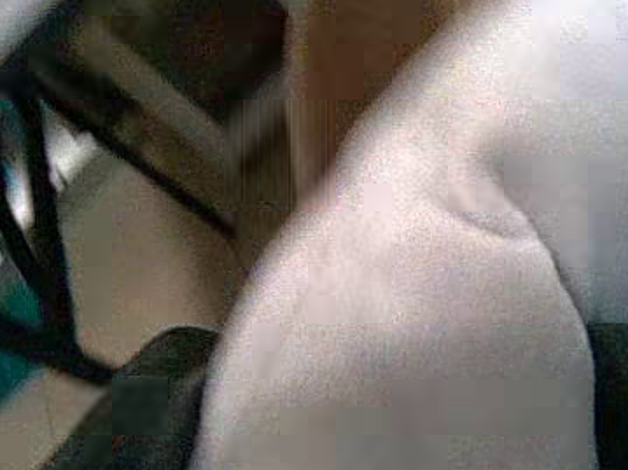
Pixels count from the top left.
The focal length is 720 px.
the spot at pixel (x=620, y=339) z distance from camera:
8 cm
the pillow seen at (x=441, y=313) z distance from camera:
7 cm
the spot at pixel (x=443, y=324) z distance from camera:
7 cm
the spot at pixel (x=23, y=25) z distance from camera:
46 cm
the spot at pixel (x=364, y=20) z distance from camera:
33 cm
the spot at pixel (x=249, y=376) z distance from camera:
8 cm
